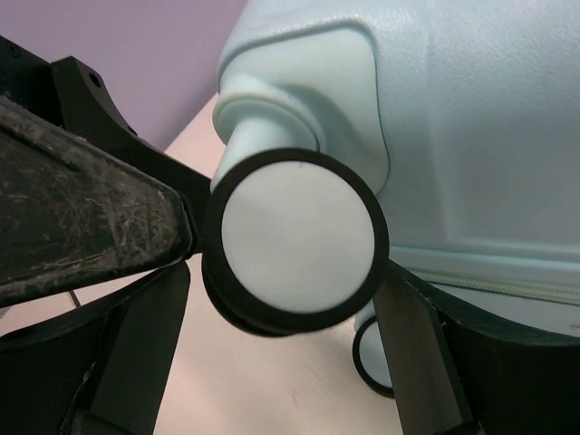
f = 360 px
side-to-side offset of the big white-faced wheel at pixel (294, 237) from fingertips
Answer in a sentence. It comes to 0.6 cm to the right.
